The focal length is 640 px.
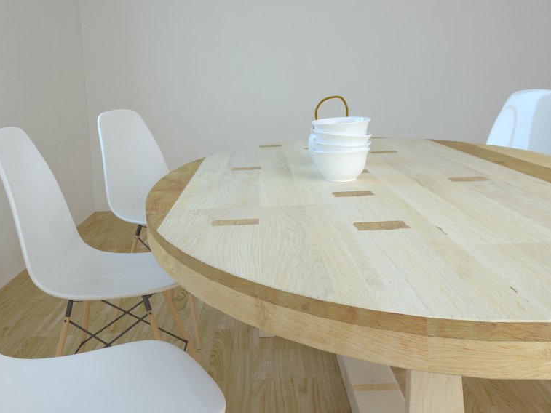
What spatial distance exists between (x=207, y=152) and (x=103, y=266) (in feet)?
10.6

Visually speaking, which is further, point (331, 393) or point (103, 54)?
point (103, 54)

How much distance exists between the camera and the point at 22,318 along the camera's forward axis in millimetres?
2849

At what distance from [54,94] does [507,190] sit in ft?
11.4

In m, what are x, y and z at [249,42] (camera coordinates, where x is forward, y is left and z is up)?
(4.96, 0.20, 1.28)

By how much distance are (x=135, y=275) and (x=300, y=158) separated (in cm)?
69

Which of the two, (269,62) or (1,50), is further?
(269,62)

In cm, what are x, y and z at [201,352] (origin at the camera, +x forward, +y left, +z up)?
(244, 28, -54)

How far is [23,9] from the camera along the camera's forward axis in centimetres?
366

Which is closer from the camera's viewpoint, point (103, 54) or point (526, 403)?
point (526, 403)

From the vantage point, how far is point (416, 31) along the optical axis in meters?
4.98

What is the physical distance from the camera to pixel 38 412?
3.65 ft

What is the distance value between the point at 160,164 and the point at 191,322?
2.30 ft

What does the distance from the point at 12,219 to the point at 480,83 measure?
11.8ft

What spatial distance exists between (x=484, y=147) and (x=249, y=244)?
1.44 metres

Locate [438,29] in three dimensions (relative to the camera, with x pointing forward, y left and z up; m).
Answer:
(4.98, -1.26, 1.38)

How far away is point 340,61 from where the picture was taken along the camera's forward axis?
501 centimetres

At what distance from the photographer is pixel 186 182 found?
1.77m

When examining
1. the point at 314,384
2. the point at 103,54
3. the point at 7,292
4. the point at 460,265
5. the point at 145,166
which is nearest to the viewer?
the point at 460,265

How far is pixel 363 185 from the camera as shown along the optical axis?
63.1 inches

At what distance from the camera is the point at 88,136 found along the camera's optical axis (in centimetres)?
503

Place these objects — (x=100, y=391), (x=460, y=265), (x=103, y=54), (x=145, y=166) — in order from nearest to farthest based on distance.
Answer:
(x=460, y=265) < (x=100, y=391) < (x=145, y=166) < (x=103, y=54)

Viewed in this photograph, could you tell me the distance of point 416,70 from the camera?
5.04 metres
